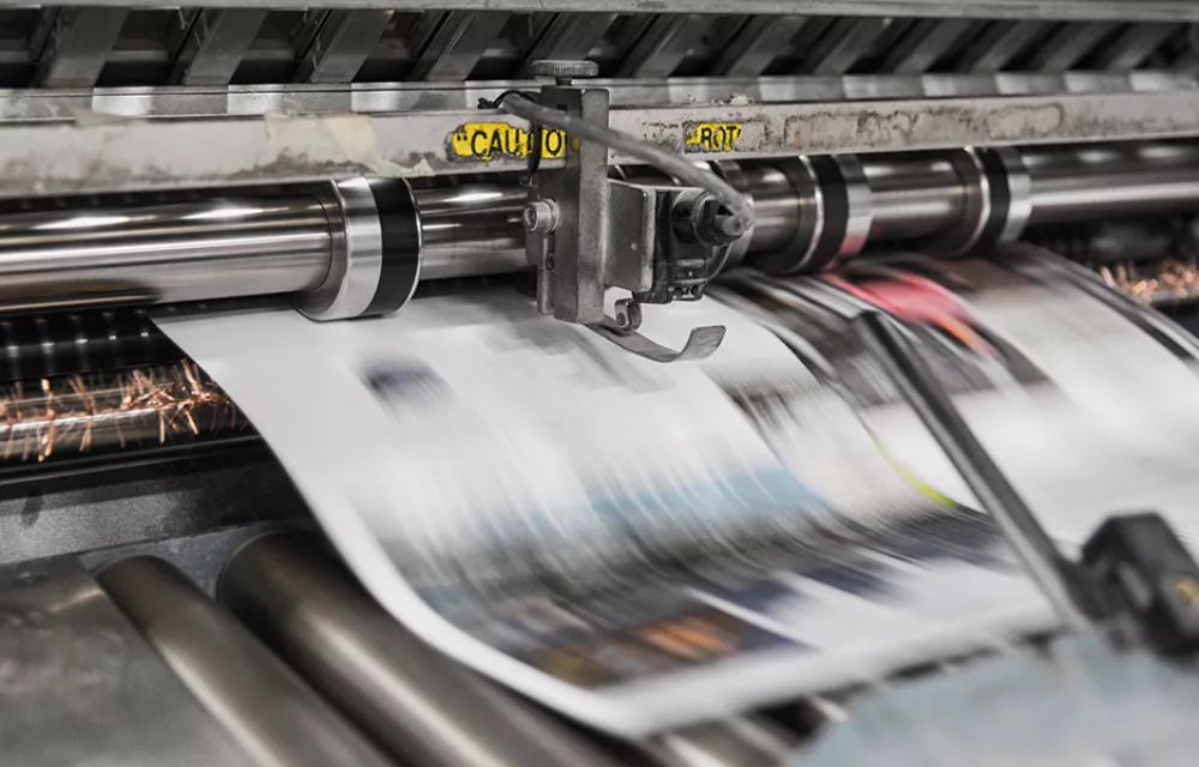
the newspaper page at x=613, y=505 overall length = 0.55 m
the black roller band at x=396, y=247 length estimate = 0.08 m
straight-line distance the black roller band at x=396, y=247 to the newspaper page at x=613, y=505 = 0.23 m
